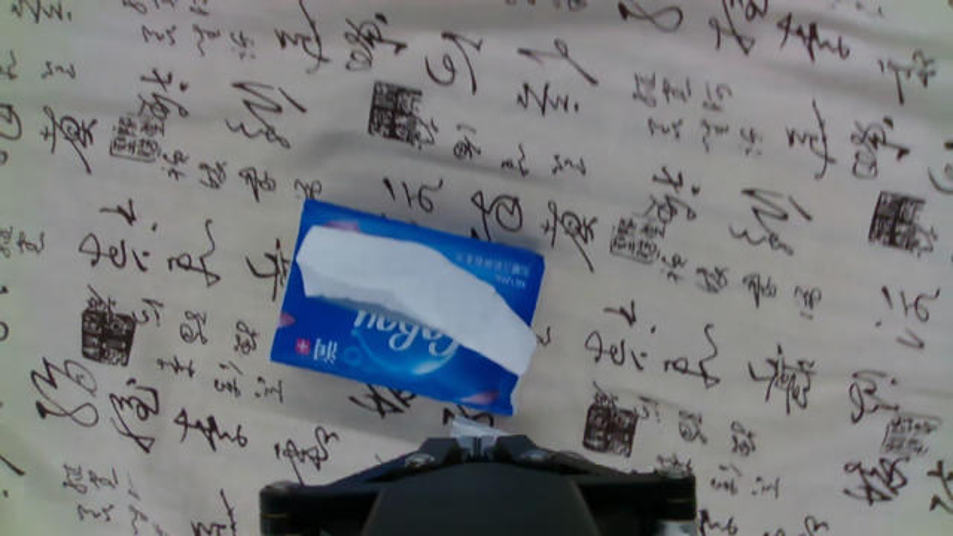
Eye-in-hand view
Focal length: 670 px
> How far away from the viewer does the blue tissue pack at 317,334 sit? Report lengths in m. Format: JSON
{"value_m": 0.368}
